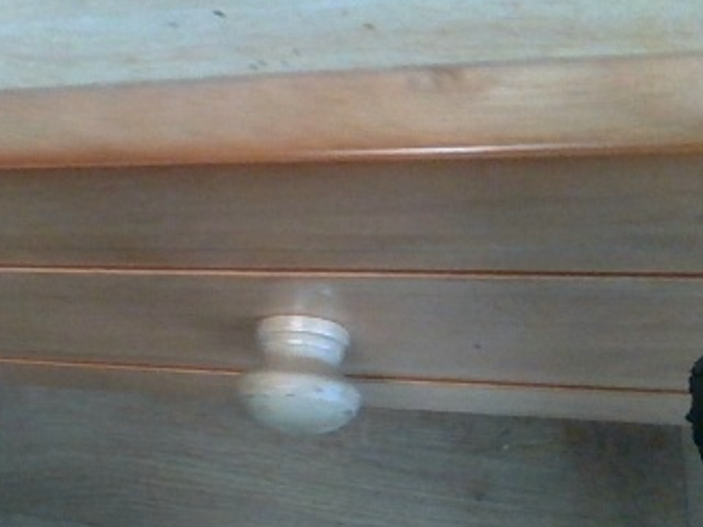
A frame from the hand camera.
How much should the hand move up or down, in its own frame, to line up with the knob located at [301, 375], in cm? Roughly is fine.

Down: 4 cm.

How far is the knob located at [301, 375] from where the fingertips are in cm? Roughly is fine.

6 cm.

